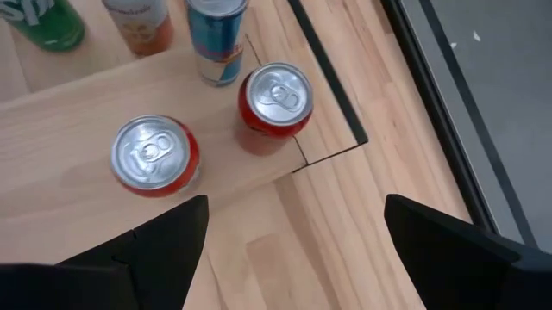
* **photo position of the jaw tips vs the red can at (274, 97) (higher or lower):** lower
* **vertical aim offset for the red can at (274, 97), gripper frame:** up: 2cm
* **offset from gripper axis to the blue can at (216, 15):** left: 6cm and up: 8cm
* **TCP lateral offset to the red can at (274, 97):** left: 1cm
